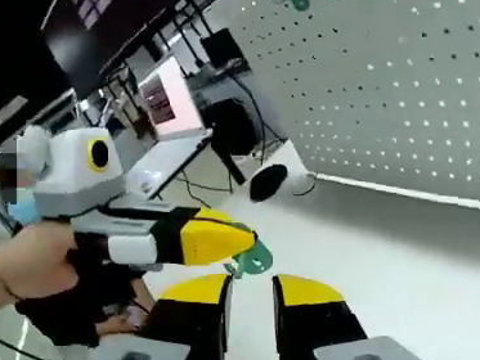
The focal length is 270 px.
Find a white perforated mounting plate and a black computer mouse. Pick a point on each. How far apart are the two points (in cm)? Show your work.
White perforated mounting plate: pixel (456, 94), depth ≈ 21.7 cm
Black computer mouse: pixel (267, 181), depth ≈ 58.4 cm
Offset across the image ≈ 21.6 cm
Depth offset = 58.4 - 21.7 = 36.7 cm
Straight-line distance = √(offset across the image² + depth offset²) = √(21.6² + 36.7²) = 42.6 cm
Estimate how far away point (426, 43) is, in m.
0.211
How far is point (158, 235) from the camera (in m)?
0.167
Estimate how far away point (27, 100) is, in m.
4.237
